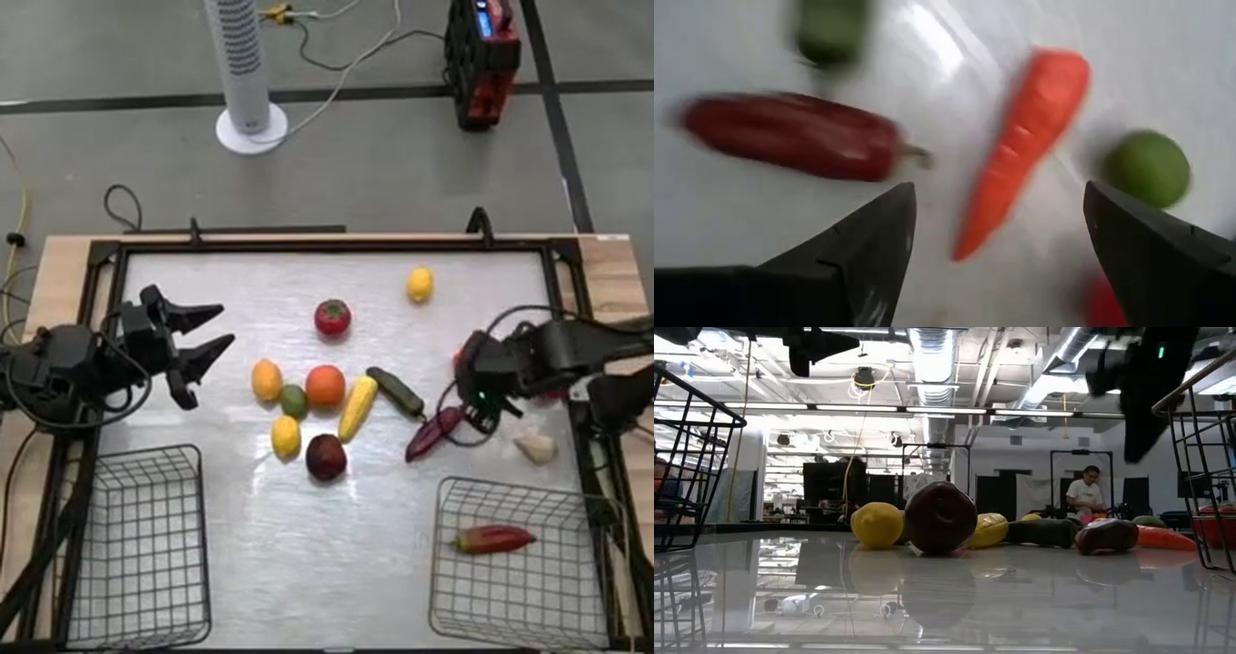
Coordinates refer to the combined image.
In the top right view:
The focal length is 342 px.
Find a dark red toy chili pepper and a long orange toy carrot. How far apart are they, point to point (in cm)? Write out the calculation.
Dark red toy chili pepper: at (796, 138), depth ≈ 18.7 cm
Long orange toy carrot: at (1022, 144), depth ≈ 20.6 cm
Offset across the image ≈ 12.7 cm
Depth offset = 20.6 − 18.7 = 1.9 cm
Total distance = √(offset across the image² + depth offset²) = √(12.7² + 1.9²) = 12.8 cm
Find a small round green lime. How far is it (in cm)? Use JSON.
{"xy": [1148, 168], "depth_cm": 21.4}
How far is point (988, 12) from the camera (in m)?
0.22
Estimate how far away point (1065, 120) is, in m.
0.21
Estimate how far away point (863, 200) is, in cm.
21.8
